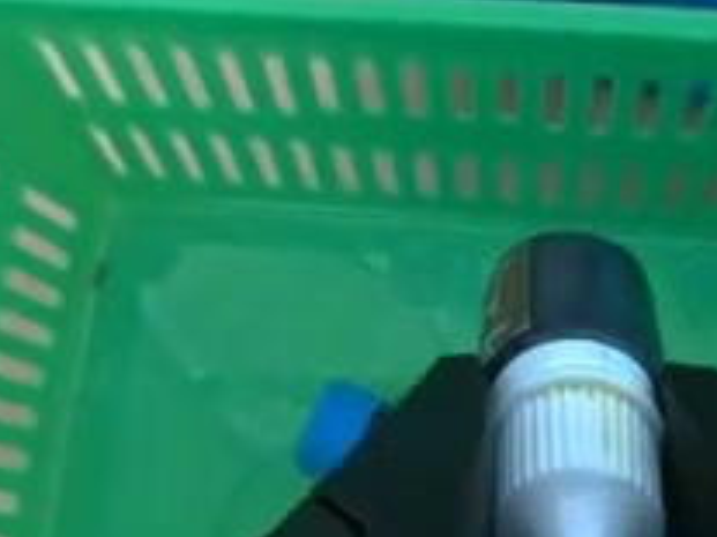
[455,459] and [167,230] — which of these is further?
[167,230]

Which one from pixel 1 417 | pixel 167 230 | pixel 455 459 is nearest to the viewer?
pixel 455 459

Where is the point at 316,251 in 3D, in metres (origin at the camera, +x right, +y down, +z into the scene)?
(-0.007, -0.003, 0.204)

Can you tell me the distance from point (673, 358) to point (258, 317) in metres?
0.073

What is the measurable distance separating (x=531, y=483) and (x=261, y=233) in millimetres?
123

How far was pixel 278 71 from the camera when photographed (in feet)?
0.549

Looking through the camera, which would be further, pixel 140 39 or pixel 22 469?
pixel 22 469

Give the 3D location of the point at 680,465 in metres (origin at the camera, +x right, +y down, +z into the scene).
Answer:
(0.026, 0.016, 0.090)

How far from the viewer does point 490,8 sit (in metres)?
0.151

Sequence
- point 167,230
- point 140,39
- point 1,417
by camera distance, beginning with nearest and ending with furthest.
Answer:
point 140,39 < point 1,417 < point 167,230

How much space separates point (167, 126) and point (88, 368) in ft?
0.153

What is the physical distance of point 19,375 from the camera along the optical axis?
0.626ft

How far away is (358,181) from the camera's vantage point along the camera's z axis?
0.640 ft

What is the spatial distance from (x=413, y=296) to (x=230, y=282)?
1.31 inches

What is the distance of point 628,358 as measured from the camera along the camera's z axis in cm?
10.2

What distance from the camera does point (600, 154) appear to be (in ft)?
0.574

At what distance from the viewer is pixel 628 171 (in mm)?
178

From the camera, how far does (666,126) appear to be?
0.165 meters

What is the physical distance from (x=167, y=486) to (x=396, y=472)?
12.2 cm

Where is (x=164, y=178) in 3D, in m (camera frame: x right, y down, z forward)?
(-0.034, -0.016, 0.202)

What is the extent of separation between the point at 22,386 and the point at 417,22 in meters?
0.092

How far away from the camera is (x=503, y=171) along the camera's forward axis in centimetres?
18.4
